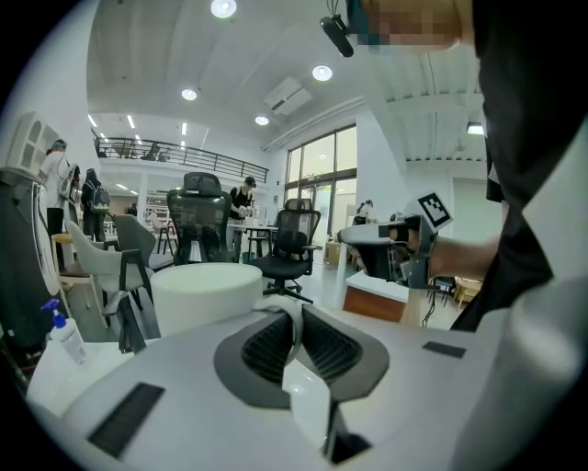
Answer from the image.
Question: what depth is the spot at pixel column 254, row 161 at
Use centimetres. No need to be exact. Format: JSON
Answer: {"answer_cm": 586}

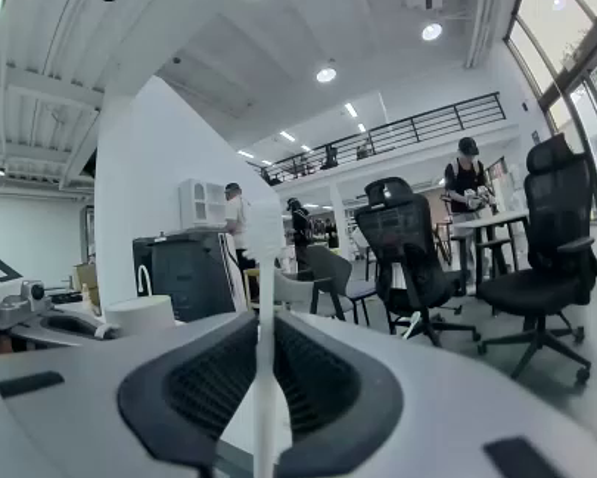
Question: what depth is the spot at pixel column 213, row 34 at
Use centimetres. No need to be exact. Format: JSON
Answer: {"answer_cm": 367}

